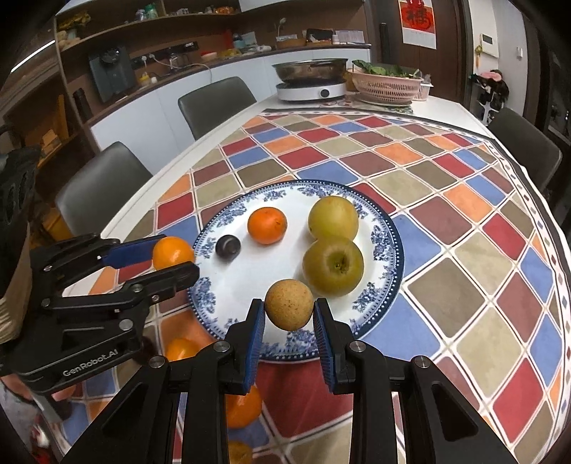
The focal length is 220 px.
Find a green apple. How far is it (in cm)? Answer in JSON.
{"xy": [334, 265], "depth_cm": 15.5}
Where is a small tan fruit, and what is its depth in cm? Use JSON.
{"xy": [288, 303], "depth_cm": 11.2}
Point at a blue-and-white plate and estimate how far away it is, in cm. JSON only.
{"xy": [225, 290], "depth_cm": 19.7}
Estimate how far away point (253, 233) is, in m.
0.214
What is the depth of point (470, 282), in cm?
16.0
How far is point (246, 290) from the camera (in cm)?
19.7
